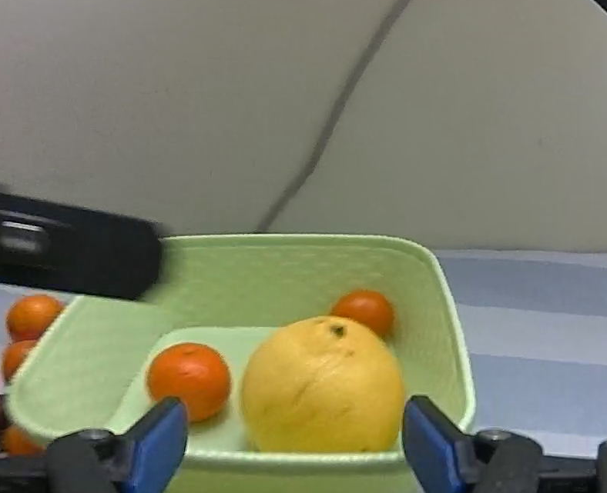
**depth from camera for the small orange located at x=189, y=381
In inches, please. Round it. Answer in JSON.**
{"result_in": 9}

**Looking at this photo, what's the depth of point x=594, y=298 (inches)? Round it. Answer in JSON.**
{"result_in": 14}

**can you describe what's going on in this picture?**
a light green basket holds a big yellow citrus fruit and two small orange fruits, with a few more orange ones outside it on the left. dark gripper fingers with blue pads show at the bottom, and a blurry black object reaches in from the left. behind it all is a plain pale wall or panel with a dark cord-like line running across it.

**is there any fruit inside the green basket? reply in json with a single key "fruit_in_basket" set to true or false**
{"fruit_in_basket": true}

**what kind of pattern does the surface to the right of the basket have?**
it has wide stripes in blue-grey and a paler whitish shade.

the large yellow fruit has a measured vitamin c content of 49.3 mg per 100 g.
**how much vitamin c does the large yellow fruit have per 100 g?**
it has 49.3 mg of vitamin c per 100 g.

